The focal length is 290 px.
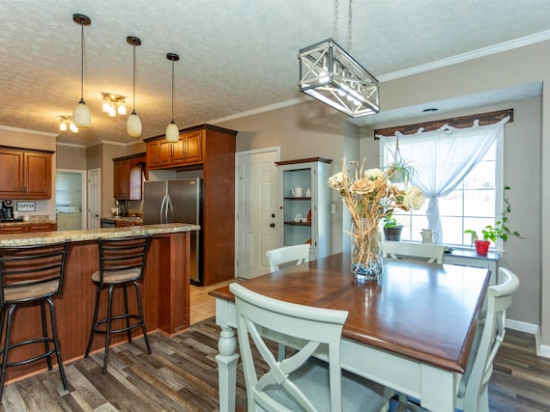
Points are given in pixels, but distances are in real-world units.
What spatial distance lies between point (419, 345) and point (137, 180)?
6.38 m

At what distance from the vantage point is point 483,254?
296cm

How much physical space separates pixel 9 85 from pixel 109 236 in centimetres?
286

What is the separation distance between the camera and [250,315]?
3.31 ft

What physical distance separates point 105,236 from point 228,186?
2.65m

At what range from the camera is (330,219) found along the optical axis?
3.81 m

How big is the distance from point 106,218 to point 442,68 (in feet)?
21.2

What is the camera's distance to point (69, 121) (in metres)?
4.89

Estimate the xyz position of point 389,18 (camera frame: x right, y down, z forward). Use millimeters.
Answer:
(879, -1448, 2296)

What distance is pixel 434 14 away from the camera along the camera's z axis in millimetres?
2256

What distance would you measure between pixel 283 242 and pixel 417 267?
2.16 meters

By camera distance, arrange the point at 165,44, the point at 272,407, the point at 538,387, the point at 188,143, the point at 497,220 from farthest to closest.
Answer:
the point at 188,143 → the point at 497,220 → the point at 165,44 → the point at 538,387 → the point at 272,407

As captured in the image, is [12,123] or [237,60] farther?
[12,123]

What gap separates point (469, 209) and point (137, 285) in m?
3.49

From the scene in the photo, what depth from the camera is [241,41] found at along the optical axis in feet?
8.51

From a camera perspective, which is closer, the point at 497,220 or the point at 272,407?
the point at 272,407

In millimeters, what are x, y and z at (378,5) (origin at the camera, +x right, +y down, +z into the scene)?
(740, -1444, 2133)

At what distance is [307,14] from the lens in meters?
2.24

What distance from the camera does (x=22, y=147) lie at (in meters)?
5.43

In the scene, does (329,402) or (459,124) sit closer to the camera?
(329,402)

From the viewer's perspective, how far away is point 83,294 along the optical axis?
2383mm

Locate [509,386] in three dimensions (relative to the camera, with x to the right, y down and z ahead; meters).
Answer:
(1.62, 1.25, 2.07)

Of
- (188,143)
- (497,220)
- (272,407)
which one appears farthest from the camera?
(188,143)
